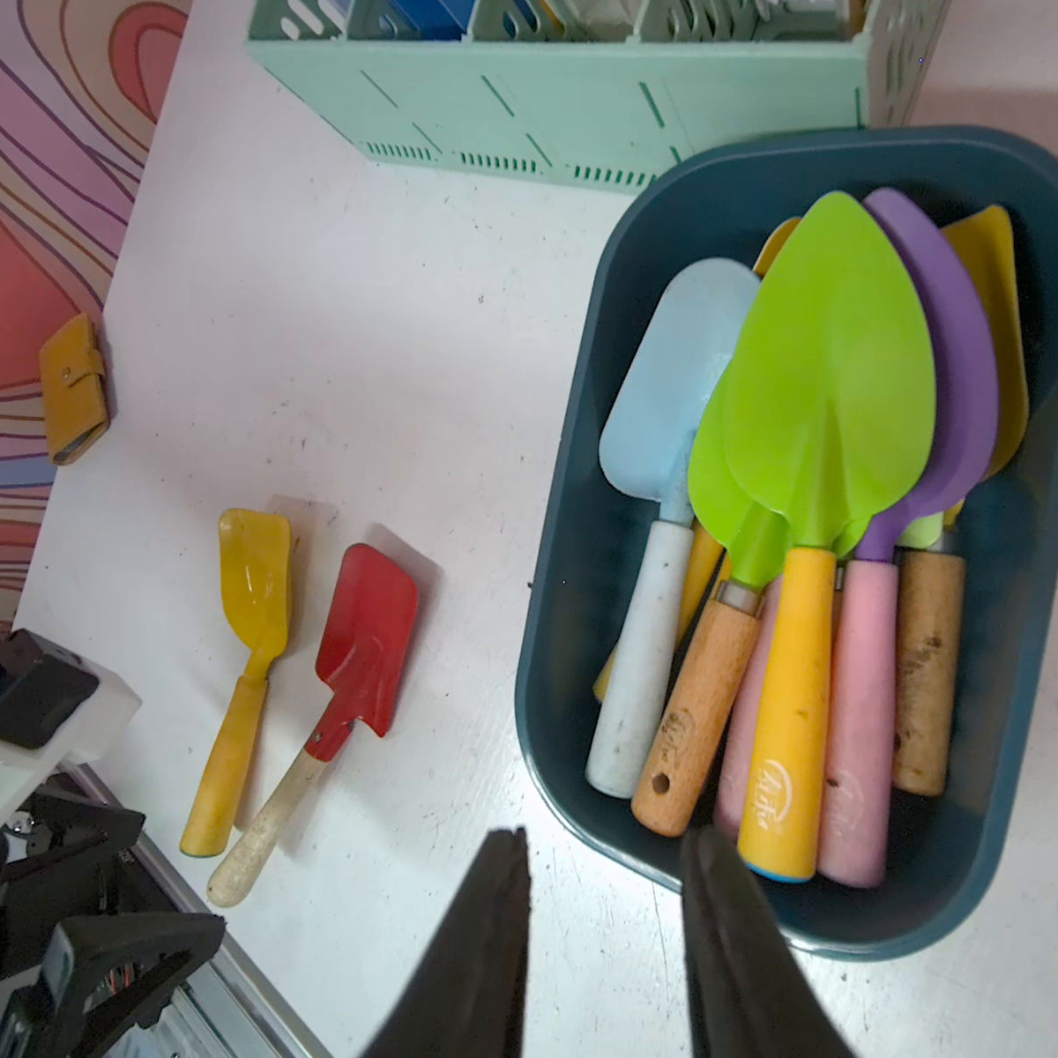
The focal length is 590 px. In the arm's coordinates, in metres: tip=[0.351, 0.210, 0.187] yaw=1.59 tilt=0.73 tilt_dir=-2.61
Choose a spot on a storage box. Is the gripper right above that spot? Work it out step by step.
Storage box: at (719, 200)
Going straight down, the gripper lands at: (759, 741)
Error right in the image ≈ -0.009 m
Error up in the image ≈ 0.190 m
Image right, in the arm's axes = (cos(yaw), sin(yaw)) = (cos(1.59), sin(1.59)) = (-0.019, 1.000)
Image up, in the arm's axes = (-sin(yaw), cos(yaw)) = (-1.000, -0.019)
Move = error right · image right + error up · image up = -0.009 · (-0.019, 1.000) + 0.190 · (-1.000, -0.019) = (-0.190, -0.013) m
New position = tip + move = (0.351, 0.210) + (-0.190, -0.013) = (0.161, 0.197) m
Distance to move = √((-0.190)² + (-0.013)²) = 0.190 m
Lined up (within 0.02 m)? 0.190 ≥ 0.02, so no
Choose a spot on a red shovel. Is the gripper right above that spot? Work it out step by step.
Red shovel: at (373, 611)
Going straight down, the gripper lands at: (759, 741)
Error right in the image ≈ -0.227 m
Error up in the image ≈ 0.042 m
Image right, in the arm's axes = (cos(yaw), sin(yaw)) = (cos(1.59), sin(1.59)) = (-0.019, 1.000)
Image up, in the arm's axes = (-sin(yaw), cos(yaw)) = (-1.000, -0.019)
Move = error right · image right + error up · image up = -0.227 · (-0.019, 1.000) + 0.042 · (-1.000, -0.019) = (-0.038, -0.228) m
New position = tip + move = (0.351, 0.210) + (-0.038, -0.228) = (0.313, -0.018) m
Distance to move = √((-0.038)² + (-0.228)²) = 0.231 m
Lined up (within 0.02 m)? 0.231 ≥ 0.02, so no
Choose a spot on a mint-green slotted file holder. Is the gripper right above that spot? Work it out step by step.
Mint-green slotted file holder: at (537, 108)
Going straight down, the gripper lands at: (759, 741)
Error right in the image ≈ -0.090 m
Error up in the image ≈ 0.250 m
Image right, in the arm's axes = (cos(yaw), sin(yaw)) = (cos(1.59), sin(1.59)) = (-0.019, 1.000)
Image up, in the arm's axes = (-sin(yaw), cos(yaw)) = (-1.000, -0.019)
Move = error right · image right + error up · image up = -0.090 · (-0.019, 1.000) + 0.250 · (-1.000, -0.019) = (-0.248, -0.095) m
New position = tip + move = (0.351, 0.210) + (-0.248, -0.095) = (0.103, 0.115) m
Distance to move = √((-0.248)² + (-0.095)²) = 0.266 m
Lined up (within 0.02 m)? 0.266 ≥ 0.02, so no
